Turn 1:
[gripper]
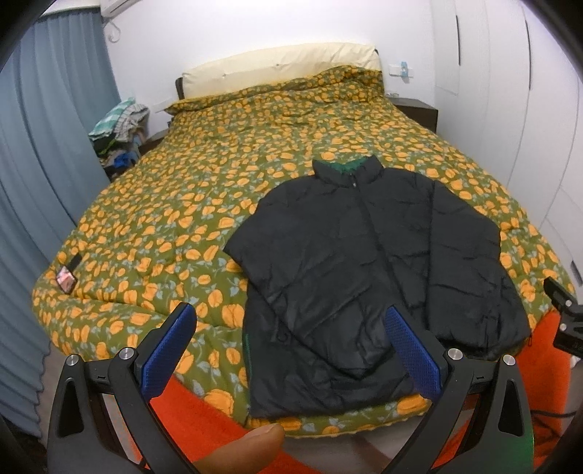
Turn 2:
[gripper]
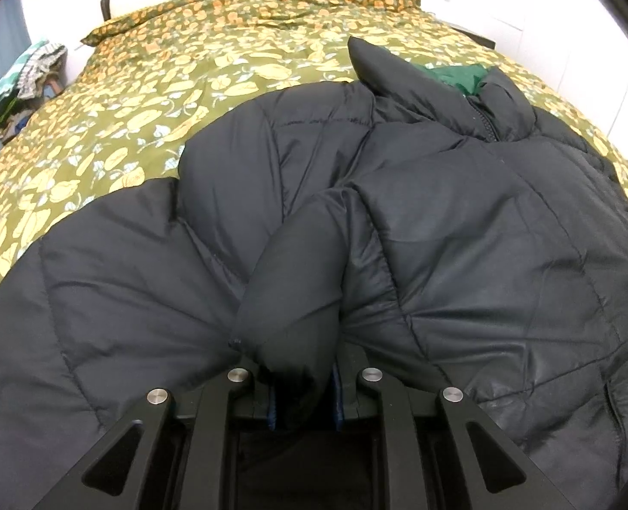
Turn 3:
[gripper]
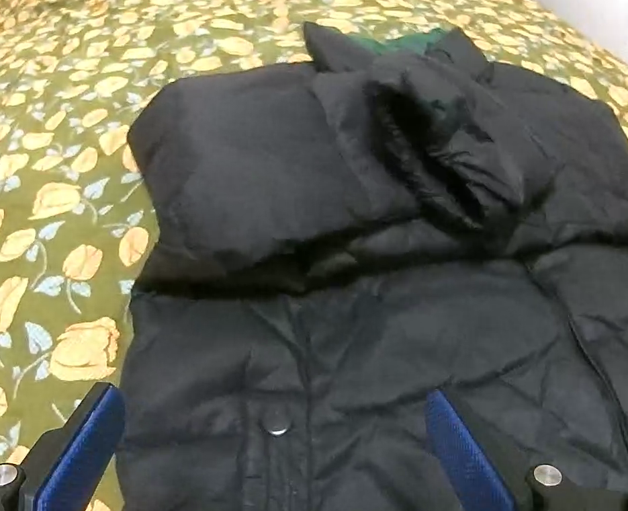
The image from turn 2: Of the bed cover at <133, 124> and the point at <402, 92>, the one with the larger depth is the bed cover at <133, 124>.
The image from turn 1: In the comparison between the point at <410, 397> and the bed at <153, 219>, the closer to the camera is the point at <410, 397>.
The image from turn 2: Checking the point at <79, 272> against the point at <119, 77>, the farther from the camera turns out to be the point at <119, 77>.
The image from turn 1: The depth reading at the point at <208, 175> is 803 mm.
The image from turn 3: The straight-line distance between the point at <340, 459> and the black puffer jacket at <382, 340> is 67 mm.
